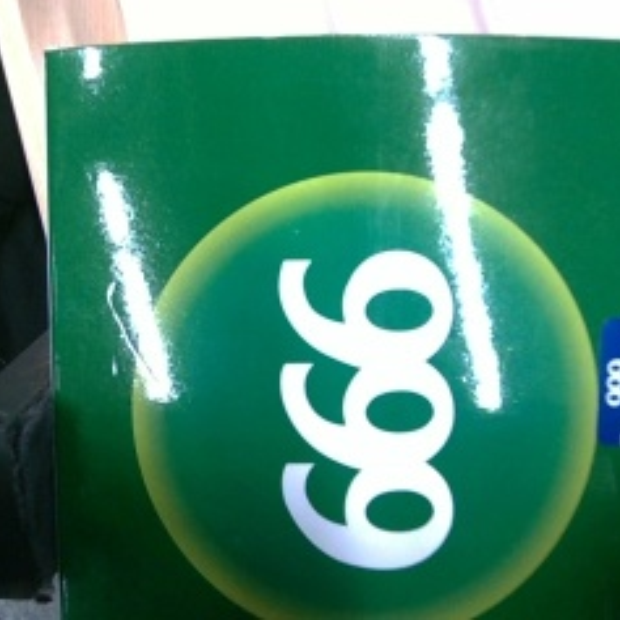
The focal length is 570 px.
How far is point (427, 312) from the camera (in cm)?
6.8
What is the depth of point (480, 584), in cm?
7.0
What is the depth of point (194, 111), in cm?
6.7
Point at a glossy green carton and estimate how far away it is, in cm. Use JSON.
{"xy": [362, 213], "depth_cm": 6.7}
